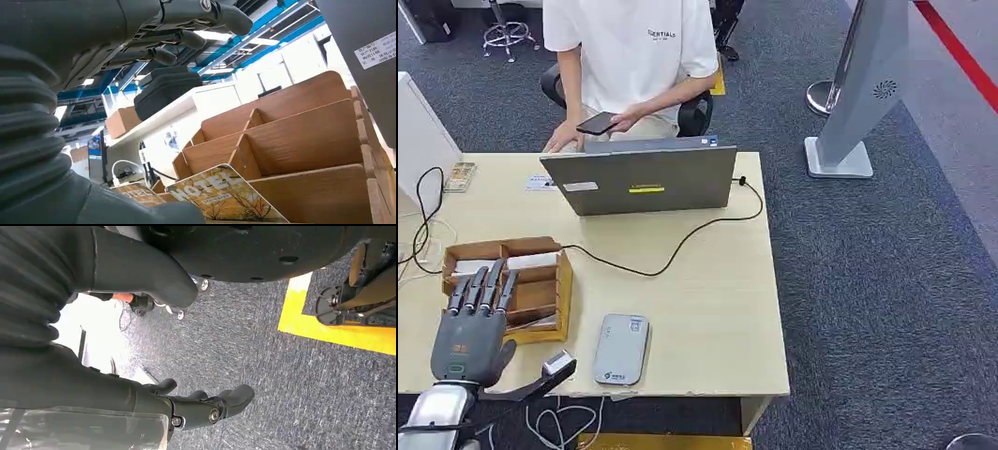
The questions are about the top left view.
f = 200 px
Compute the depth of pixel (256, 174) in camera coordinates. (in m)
0.21 m
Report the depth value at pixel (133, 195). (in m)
0.16 m
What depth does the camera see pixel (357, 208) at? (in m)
0.11 m
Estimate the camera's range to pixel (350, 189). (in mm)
112 mm
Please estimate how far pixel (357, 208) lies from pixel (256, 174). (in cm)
10 cm
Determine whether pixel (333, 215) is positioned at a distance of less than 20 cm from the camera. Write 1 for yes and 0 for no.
1
